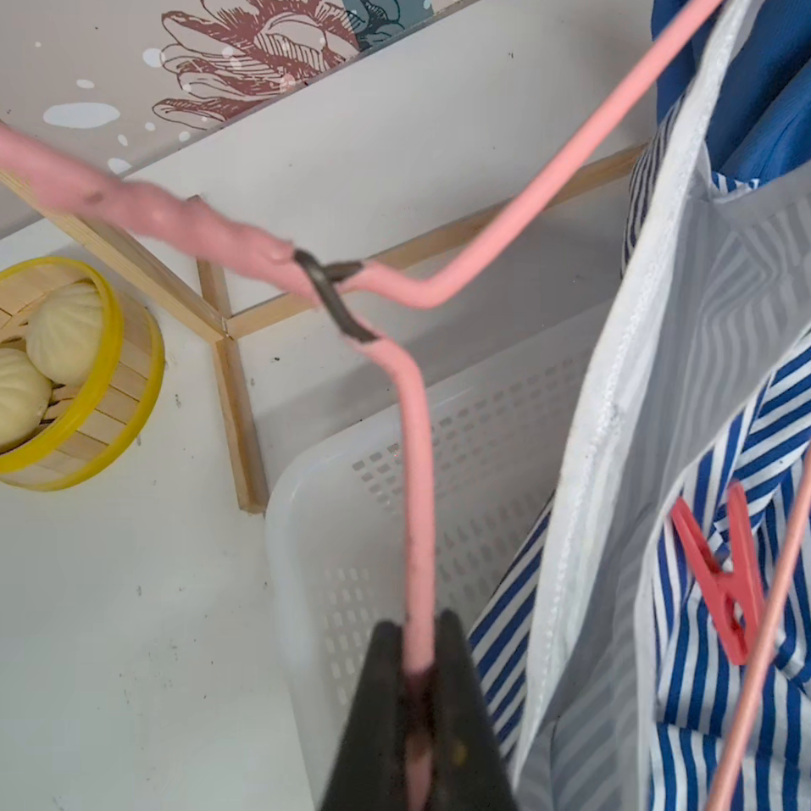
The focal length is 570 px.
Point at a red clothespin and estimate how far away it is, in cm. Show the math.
Pixel: (730, 589)
Endpoints: (698, 585), (758, 566)
Size in the image = √((758 − 698)² + (585 − 566)²) = 63 px
Actual size ≈ 2.5 cm
Distance from the camera = focal length × actual size ÷ size in the image = 570 × 2.5 ÷ 63 = 22.6 cm
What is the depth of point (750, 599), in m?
0.232
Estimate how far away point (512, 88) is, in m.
0.520
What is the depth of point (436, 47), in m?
0.564
